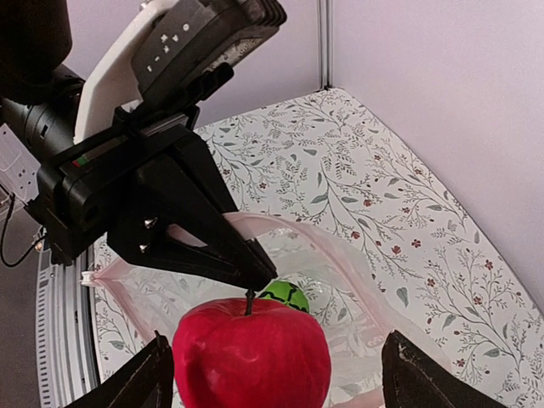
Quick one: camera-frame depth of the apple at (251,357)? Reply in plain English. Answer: The apple at (251,357) lies at roughly 4.1 in from the camera.
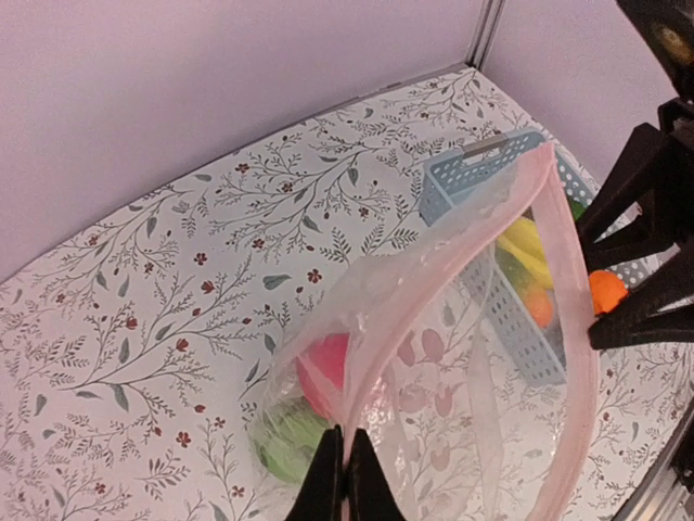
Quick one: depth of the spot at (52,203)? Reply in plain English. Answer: The spot at (52,203) lies at roughly 15.1 in from the camera.
